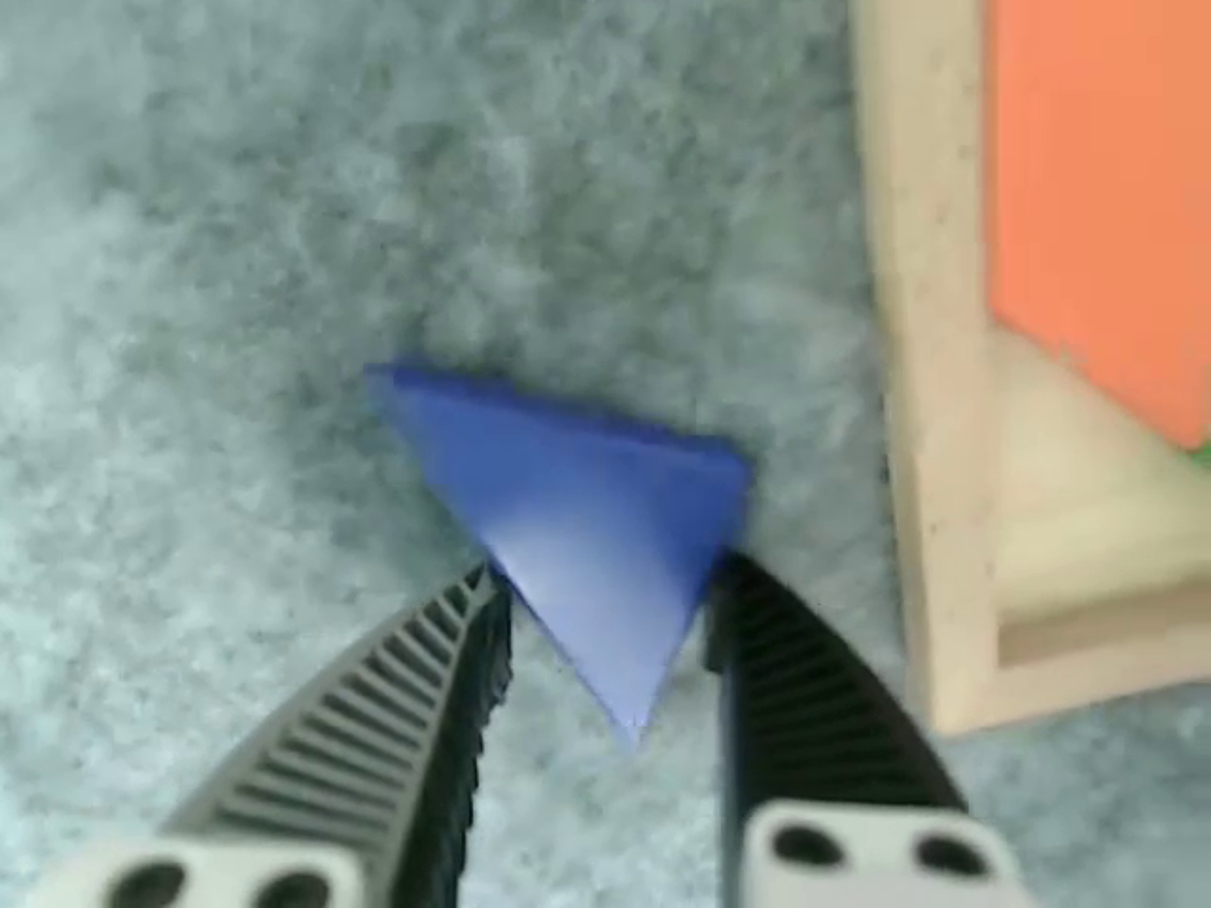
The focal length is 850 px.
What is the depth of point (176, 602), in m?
0.108
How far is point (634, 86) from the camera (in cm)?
8.5
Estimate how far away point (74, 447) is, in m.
0.099
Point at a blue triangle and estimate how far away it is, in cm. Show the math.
Position in the image: (570, 500)
Endpoints: (492, 559), (662, 426)
Span in pixels = sqrt((662 - 492)^2 + (559 - 426)^2) = 216 px
Actual span ≈ 2.6 cm
Distance = focal length * actual span / span in pixels = 850 * 2.6 / 216 = 10.2 cm
